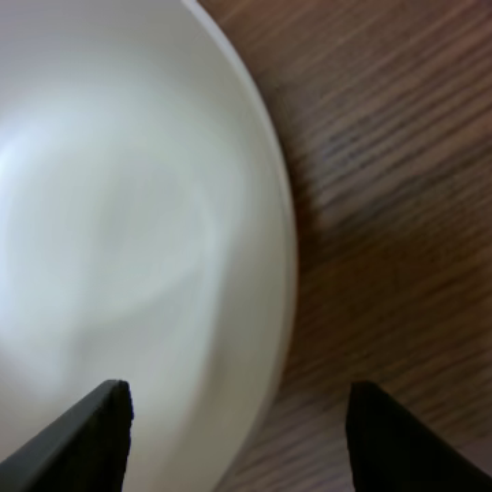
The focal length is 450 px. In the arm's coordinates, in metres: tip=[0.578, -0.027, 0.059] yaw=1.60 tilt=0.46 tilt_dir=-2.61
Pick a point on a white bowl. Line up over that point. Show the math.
White bowl: pixel (48, 243)
Going straight down, the gripper lands at: (269, 345)
Gap right in the picture ≈ -0.089 m
Gap up in the picture ≈ 0.033 m
Picture right, in the arm's axes = (cos(yaw), sin(yaw)) = (cos(1.60), sin(1.60)) = (-0.029, 1.000)
Picture up, in the arm's axes = (-sin(yaw), cos(yaw)) = (-1.000, -0.029)
Move = gap right × picture right + gap up × picture up = -0.089 × (-0.029, 1.000) + 0.033 × (-1.000, -0.029) = (-0.030, -0.090) m
Goal = tip + move = (0.578, -0.027) + (-0.030, -0.090) = (0.548, -0.117) m
Distance to move = √((-0.030)² + (-0.090)²) = 0.095 m
Already lined up (within 0.02 m)? 0.095 ≥ 0.02, so no
